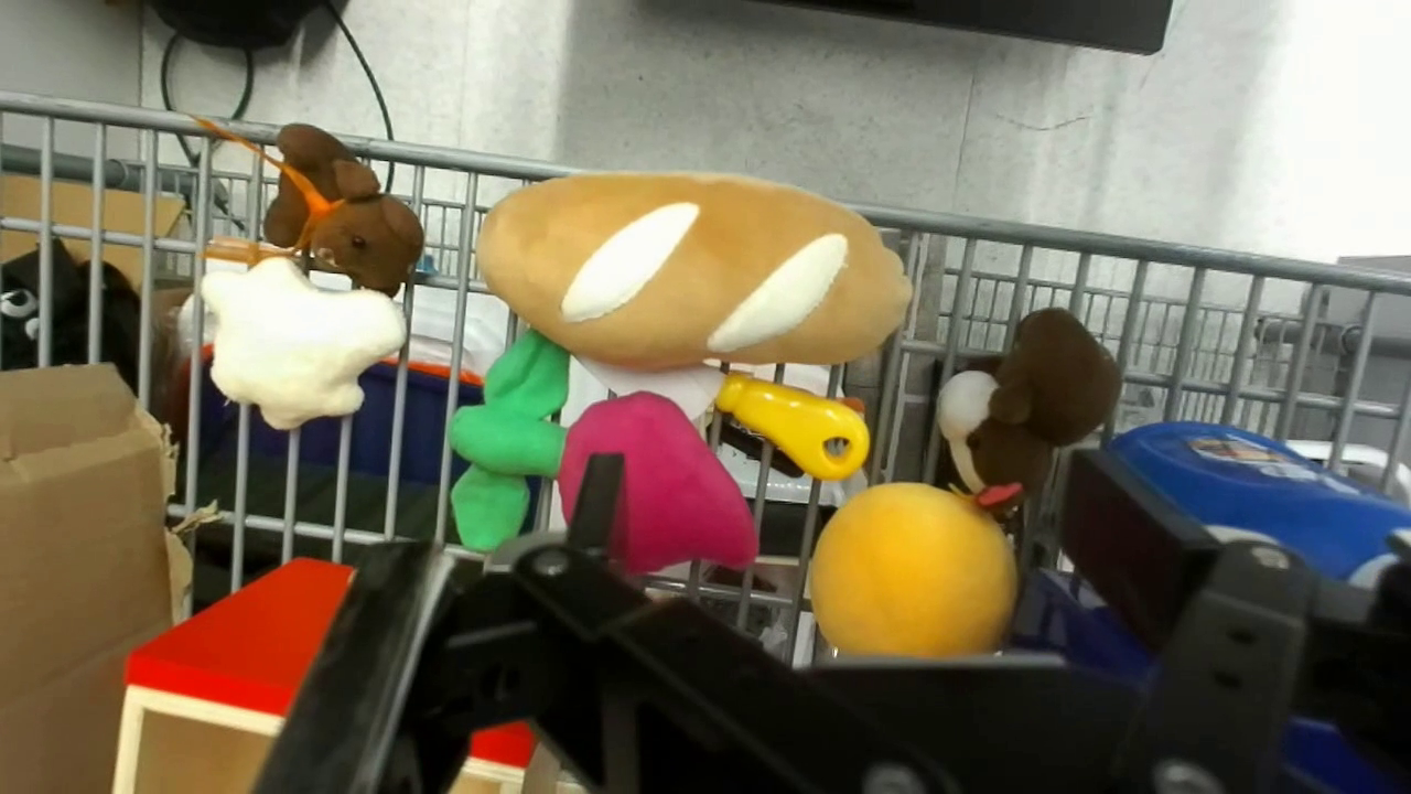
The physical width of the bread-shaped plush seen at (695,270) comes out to 6.0 centimeters.
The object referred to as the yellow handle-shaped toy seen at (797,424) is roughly 5.7 centimeters long.
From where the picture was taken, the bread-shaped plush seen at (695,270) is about 23.8 centimeters away.
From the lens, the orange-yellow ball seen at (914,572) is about 25.1 centimeters away.
